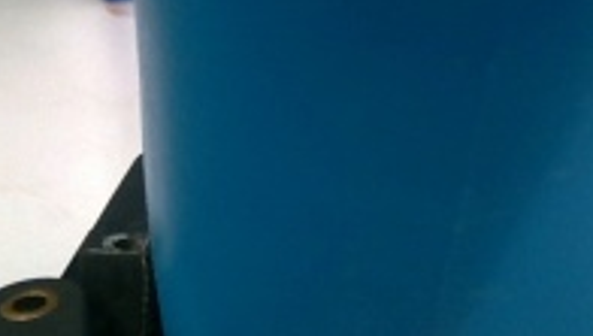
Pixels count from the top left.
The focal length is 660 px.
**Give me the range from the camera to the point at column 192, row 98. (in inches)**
2.1 inches

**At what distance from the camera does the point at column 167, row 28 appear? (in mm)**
54 millimeters

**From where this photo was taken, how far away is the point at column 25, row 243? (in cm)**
24.6 centimeters

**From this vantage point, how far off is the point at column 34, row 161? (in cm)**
27.9 centimeters

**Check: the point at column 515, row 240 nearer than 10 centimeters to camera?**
yes

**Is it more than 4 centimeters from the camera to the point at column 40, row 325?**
yes

